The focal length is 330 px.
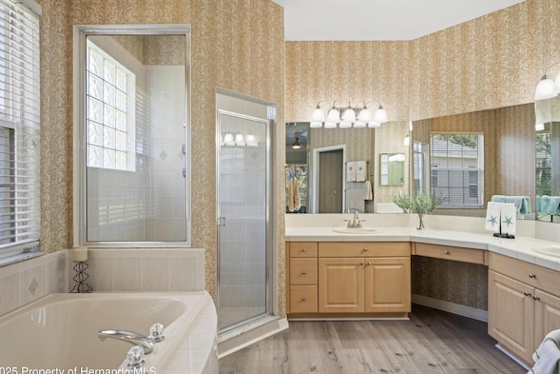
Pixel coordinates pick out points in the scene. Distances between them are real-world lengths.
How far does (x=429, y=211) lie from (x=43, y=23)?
351cm

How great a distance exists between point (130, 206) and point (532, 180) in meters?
3.25

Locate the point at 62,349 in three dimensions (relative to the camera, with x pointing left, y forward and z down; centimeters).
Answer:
(123, 191, 92)

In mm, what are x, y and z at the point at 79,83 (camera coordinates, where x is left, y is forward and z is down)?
(1389, 2338, -718)

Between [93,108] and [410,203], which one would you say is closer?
[93,108]

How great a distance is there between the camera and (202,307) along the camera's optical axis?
199cm

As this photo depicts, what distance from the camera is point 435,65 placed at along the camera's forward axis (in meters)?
3.39

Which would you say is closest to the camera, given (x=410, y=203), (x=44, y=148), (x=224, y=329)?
(x=44, y=148)

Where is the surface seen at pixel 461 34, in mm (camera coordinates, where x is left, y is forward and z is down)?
(-1781, 3223, -1491)

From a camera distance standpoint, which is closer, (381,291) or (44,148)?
(44,148)

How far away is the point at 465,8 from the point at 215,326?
3287 millimetres

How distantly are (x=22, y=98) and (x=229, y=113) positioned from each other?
1301mm

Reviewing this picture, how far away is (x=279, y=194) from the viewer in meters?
2.98

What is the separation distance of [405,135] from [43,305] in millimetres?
3379

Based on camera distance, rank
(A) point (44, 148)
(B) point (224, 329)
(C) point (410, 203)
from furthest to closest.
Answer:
(C) point (410, 203) → (B) point (224, 329) → (A) point (44, 148)

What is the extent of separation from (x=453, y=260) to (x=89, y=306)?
291cm

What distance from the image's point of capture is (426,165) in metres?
3.41

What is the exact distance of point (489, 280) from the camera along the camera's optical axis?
8.46 ft

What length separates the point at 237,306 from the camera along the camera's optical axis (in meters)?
2.74

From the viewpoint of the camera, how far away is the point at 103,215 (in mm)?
2403

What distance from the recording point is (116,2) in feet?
7.62

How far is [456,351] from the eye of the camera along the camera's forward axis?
251 centimetres

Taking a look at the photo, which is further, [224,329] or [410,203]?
[410,203]
